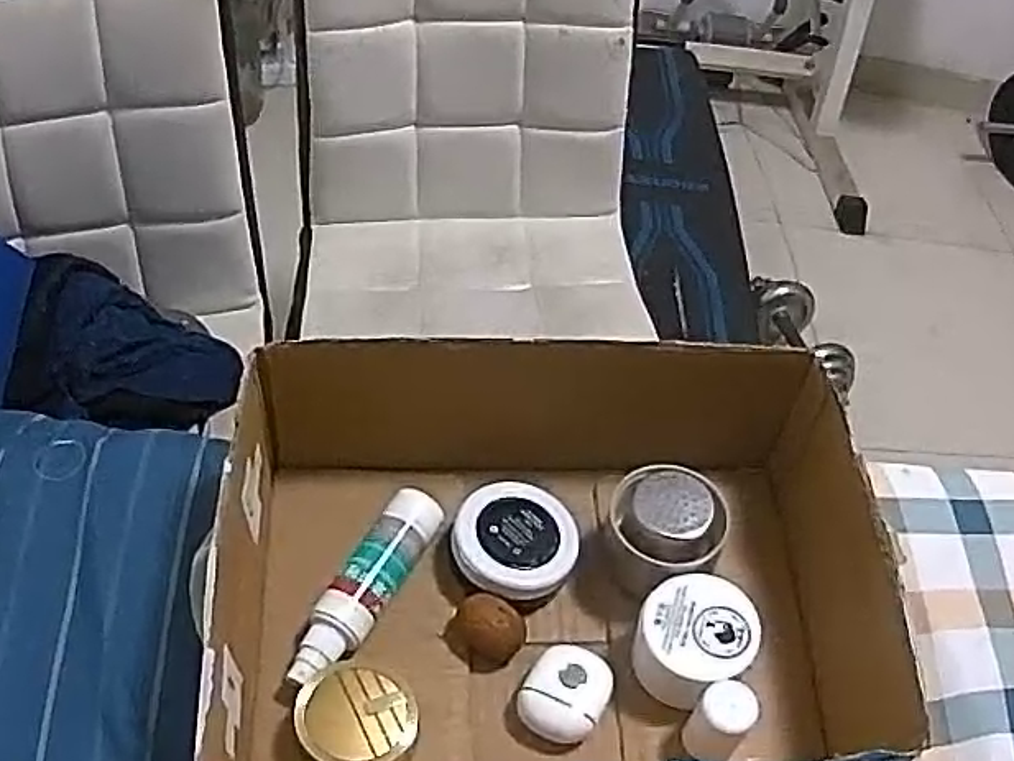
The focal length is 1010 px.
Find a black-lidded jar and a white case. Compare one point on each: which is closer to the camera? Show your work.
Black-lidded jar: at (516, 531), depth ~ 57.6 cm
White case: at (566, 696), depth ~ 52.3 cm
Compare the depths: 52.3 < 57.6
Closer: white case
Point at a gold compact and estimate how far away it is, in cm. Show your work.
Pixel: (357, 720)
Edge pixels: (297, 703), (414, 742)
Apparent size = sqrt((414 - 297)**2 + (742 - 703)**2) = 123 px
Physical size ~ 6.4 cm
Distance = focal length * physical size / apparent size = 1010 * 6.4 / 123 = 52.6 cm
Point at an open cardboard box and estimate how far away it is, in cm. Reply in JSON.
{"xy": [850, 495], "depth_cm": 51.1}
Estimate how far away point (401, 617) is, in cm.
57.3
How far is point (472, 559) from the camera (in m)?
0.56
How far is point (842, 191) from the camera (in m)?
1.93
